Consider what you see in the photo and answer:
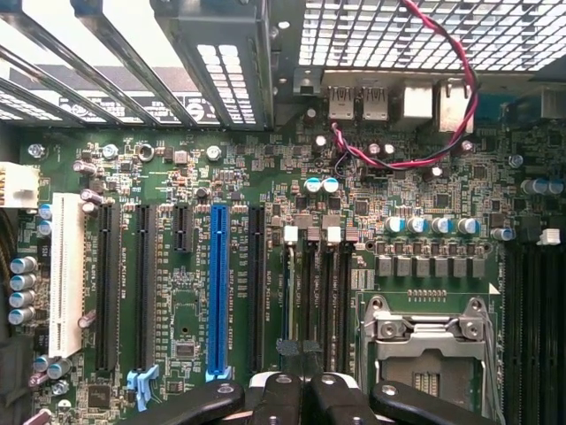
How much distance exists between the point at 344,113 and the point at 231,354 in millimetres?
146

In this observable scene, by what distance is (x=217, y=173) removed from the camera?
0.649 ft

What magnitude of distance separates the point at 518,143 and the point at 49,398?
0.305 m

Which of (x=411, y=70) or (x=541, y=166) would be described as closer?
(x=411, y=70)

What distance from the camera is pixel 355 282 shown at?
197 millimetres

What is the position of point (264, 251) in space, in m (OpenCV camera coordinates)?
(-0.010, 0.019, 0.192)

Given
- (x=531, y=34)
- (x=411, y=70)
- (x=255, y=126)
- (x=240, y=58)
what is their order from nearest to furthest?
1. (x=240, y=58)
2. (x=531, y=34)
3. (x=411, y=70)
4. (x=255, y=126)

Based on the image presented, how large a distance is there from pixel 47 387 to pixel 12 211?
0.331 feet

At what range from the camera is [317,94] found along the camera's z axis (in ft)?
0.580

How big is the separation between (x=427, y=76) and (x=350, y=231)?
8.3 centimetres

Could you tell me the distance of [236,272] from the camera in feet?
0.646

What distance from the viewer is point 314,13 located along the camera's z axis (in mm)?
119

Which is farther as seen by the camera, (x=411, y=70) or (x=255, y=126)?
(x=255, y=126)

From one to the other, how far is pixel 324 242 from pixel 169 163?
0.322 feet

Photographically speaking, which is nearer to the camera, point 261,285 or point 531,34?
point 531,34

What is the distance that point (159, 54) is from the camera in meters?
0.113

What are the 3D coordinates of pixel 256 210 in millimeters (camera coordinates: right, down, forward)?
(-14, -3, 189)

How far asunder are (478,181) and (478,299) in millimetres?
68

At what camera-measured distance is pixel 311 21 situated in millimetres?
124

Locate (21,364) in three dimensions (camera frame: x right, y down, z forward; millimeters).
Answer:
(-138, 78, 183)

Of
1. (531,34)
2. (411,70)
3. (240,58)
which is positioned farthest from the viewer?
(411,70)

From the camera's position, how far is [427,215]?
0.649ft

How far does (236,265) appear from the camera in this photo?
0.197 metres
